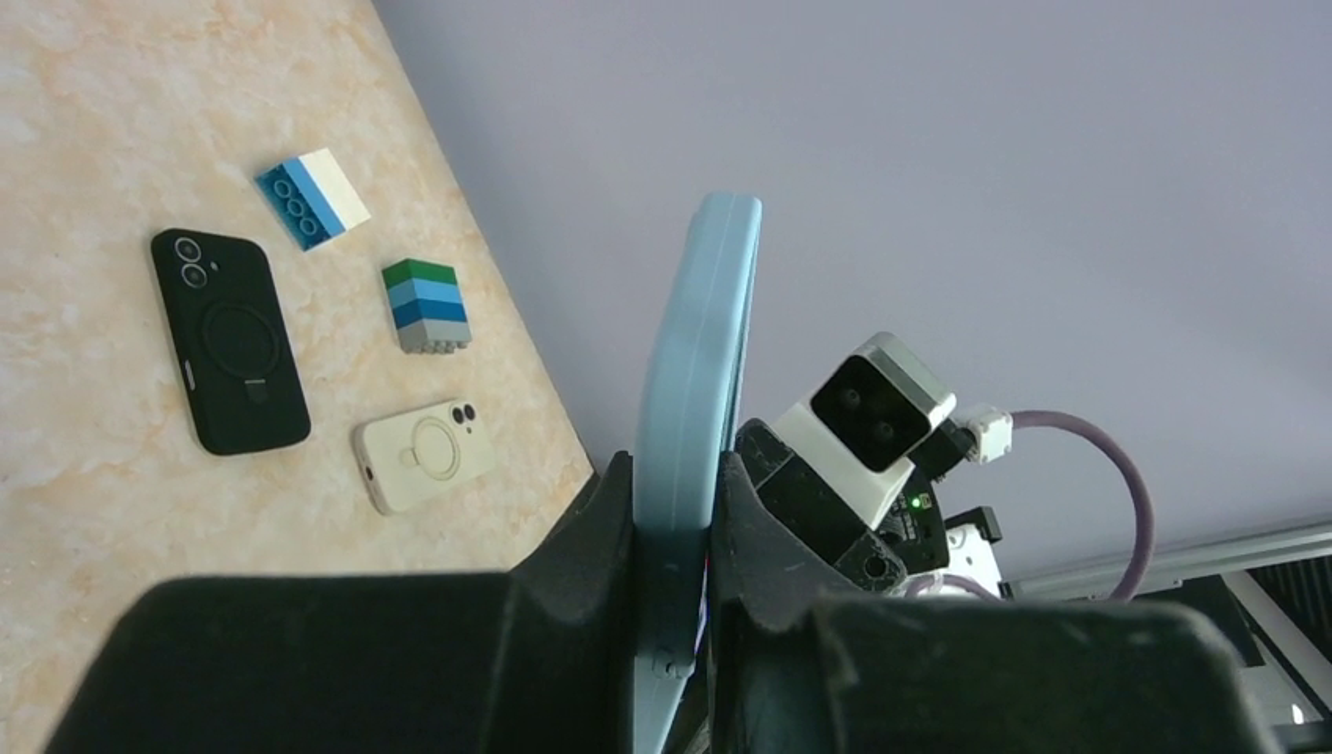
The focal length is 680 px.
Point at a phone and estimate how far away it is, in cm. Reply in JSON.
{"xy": [214, 275], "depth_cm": 44.9}
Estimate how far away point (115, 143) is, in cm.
42.7
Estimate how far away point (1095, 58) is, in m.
0.650
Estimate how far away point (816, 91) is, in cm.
71.8
